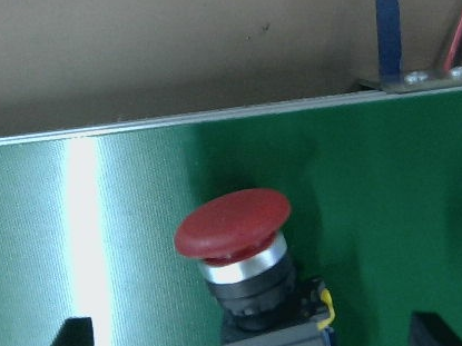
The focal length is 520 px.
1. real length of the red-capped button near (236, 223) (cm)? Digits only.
3.6
